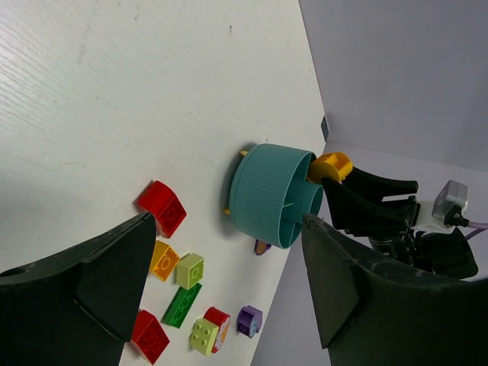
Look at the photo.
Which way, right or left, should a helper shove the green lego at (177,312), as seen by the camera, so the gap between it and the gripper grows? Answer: left
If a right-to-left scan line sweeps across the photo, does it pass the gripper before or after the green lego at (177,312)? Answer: before
